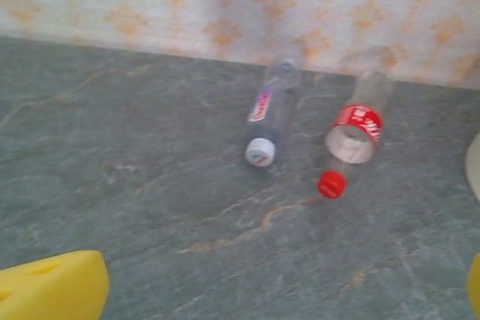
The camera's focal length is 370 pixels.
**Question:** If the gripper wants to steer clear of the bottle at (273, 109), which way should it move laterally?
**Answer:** right

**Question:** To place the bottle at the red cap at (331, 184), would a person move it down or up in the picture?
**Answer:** down

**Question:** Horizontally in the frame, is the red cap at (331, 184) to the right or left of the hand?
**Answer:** right

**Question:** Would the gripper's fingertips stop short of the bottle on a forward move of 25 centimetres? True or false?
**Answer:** True

